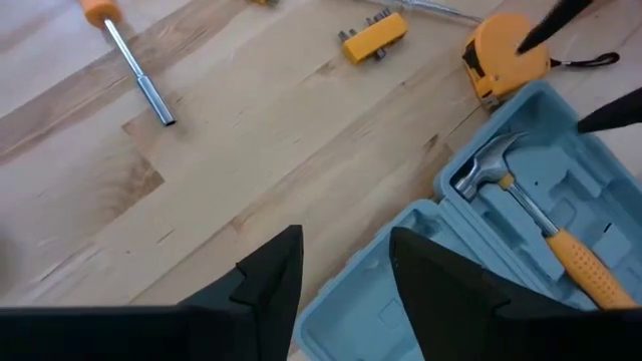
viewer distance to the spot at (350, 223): 9 in
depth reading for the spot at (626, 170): 9 in
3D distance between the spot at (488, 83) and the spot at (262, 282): 9 in
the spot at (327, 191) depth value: 9 in
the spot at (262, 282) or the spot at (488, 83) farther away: the spot at (488, 83)
